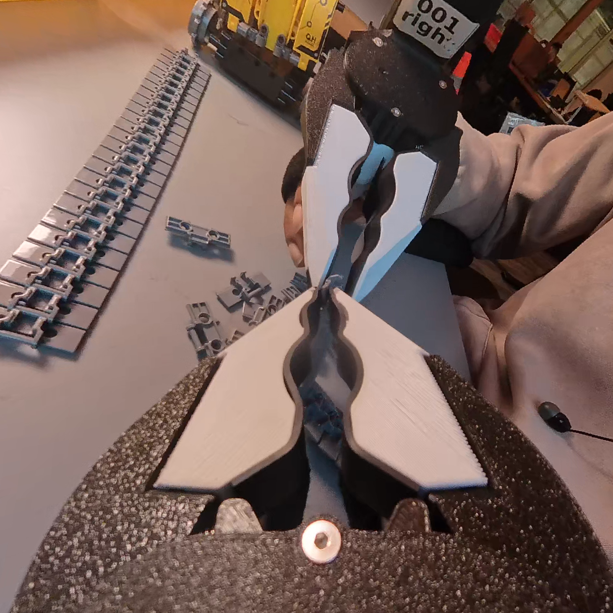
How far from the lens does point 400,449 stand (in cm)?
6.8

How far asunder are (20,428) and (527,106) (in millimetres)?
4290

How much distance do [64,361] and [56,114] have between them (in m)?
0.159

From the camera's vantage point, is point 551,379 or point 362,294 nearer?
point 362,294

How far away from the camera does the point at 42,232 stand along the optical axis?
0.172m

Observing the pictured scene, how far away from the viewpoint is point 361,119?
184mm

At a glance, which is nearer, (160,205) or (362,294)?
(362,294)

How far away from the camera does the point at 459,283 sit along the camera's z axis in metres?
0.452

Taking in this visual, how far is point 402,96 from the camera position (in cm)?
19.0

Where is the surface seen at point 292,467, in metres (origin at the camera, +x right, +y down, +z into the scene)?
(-0.002, 0.034, 0.069)

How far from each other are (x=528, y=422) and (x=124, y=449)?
0.249m

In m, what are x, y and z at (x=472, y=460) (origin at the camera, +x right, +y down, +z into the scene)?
(0.034, 0.031, 0.064)

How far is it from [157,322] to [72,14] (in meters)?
0.264

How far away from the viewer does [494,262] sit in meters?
2.435

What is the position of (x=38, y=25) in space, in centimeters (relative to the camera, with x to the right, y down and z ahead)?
(-17.6, -18.6, 25.4)

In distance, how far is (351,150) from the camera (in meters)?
0.178

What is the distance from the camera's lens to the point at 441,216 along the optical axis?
0.369 metres

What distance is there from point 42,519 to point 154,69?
0.312 metres

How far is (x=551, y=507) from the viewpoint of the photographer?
5.5 centimetres

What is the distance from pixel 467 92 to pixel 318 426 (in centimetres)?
359.3
